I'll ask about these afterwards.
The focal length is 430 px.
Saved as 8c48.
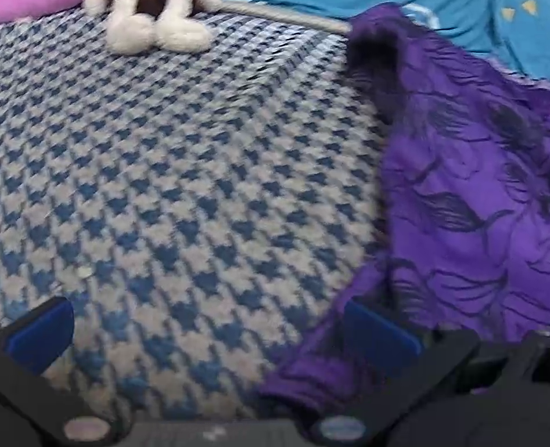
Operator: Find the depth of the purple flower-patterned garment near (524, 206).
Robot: around 250 mm
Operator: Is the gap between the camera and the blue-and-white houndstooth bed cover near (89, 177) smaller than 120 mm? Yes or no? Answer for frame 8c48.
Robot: no
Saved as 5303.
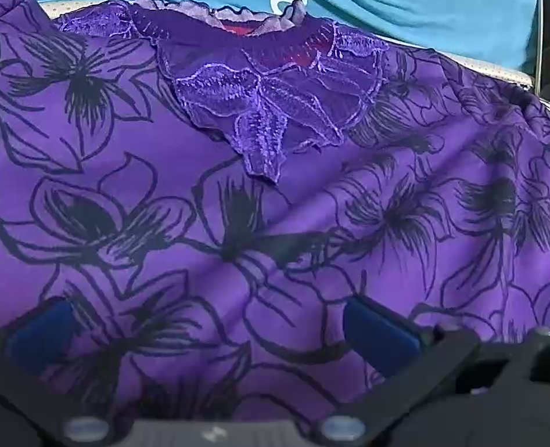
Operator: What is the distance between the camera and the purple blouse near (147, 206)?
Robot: around 177 mm
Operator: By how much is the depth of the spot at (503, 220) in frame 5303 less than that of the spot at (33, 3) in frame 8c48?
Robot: 191 mm
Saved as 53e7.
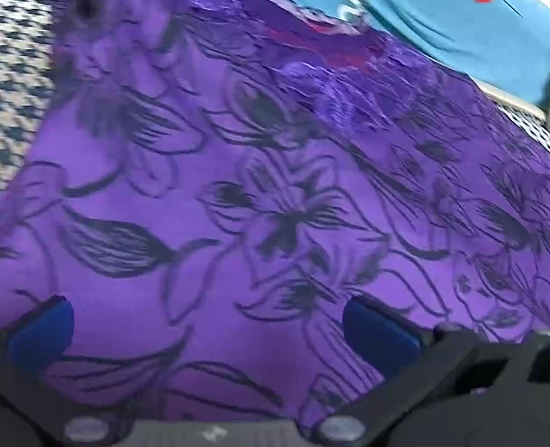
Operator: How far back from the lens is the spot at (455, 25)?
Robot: around 506 mm
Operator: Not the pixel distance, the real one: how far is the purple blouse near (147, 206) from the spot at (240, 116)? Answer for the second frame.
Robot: around 100 mm
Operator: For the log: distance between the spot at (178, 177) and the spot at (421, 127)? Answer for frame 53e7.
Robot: around 258 mm
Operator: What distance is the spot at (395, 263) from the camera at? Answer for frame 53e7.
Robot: around 234 mm
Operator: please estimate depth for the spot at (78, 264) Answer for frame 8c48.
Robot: around 202 mm
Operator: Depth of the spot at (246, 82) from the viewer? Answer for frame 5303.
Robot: around 275 mm
